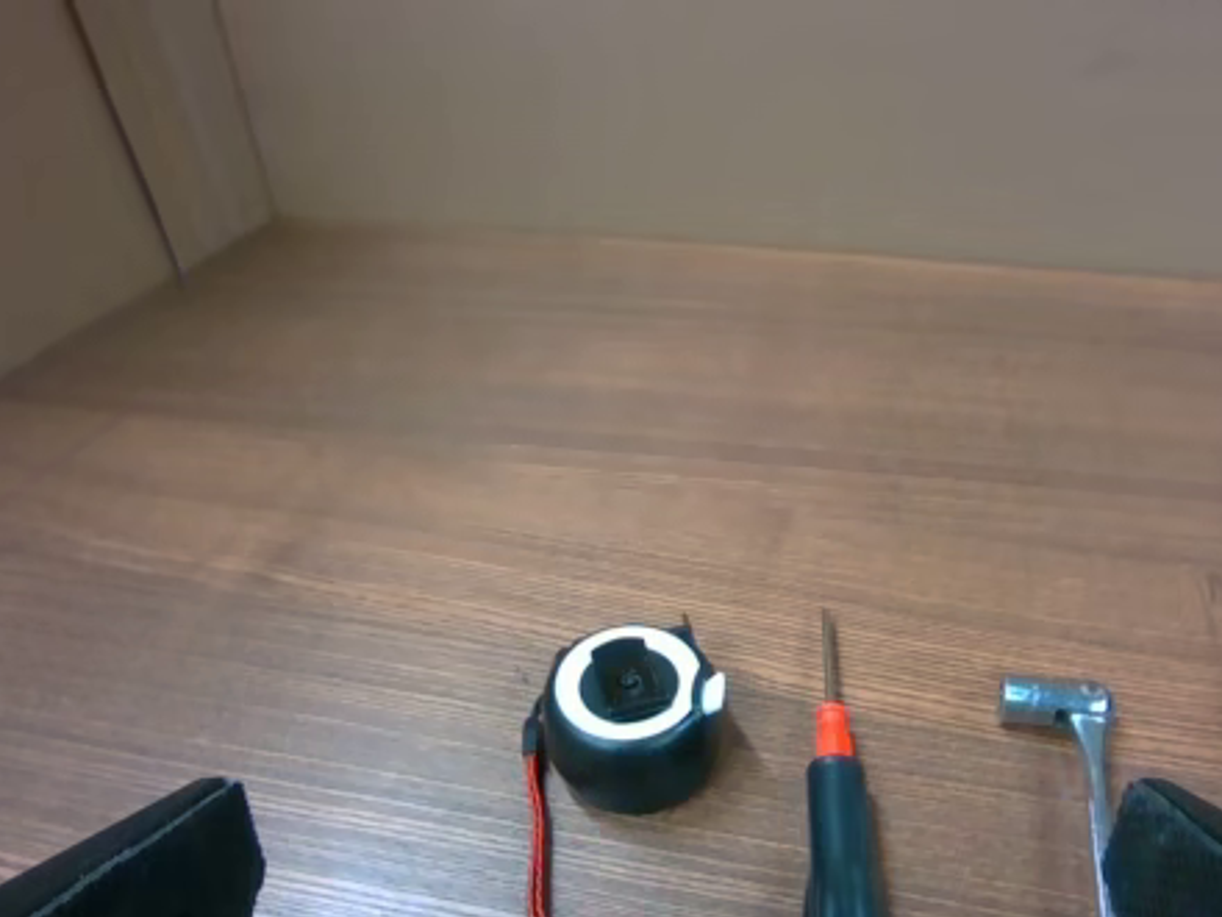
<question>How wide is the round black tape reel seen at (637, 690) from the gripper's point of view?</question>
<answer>Roughly 5.2 centimetres</answer>
